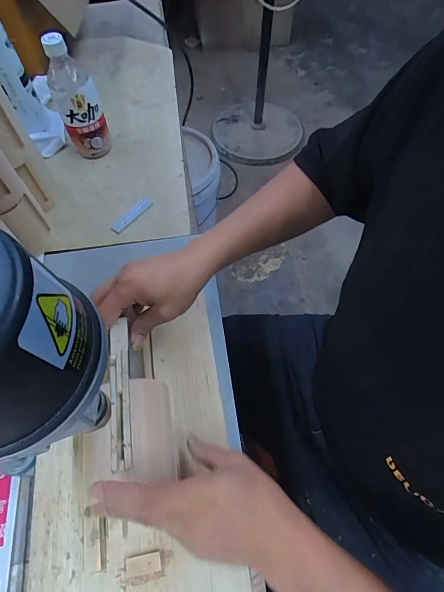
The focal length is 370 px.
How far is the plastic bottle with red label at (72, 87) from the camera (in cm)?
60.1
